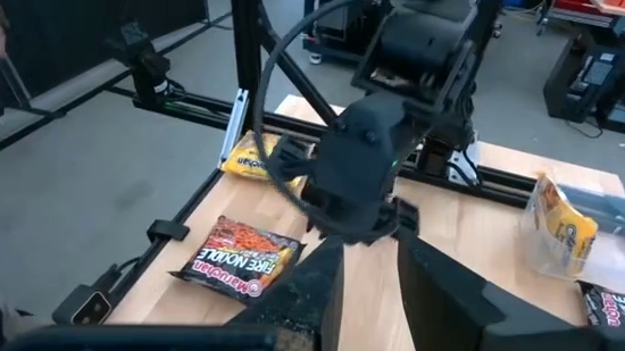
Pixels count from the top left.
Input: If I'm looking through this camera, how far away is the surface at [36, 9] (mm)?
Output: Approximately 2086 millimetres.
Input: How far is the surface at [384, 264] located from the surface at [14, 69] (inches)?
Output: Approximately 94.5 inches.
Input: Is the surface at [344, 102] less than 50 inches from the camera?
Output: No.
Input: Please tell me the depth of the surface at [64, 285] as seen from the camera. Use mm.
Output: Approximately 1373 millimetres.
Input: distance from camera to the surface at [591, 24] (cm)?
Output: Approximately 248.4 centimetres.
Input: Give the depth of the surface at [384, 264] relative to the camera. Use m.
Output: Approximately 0.542 metres.
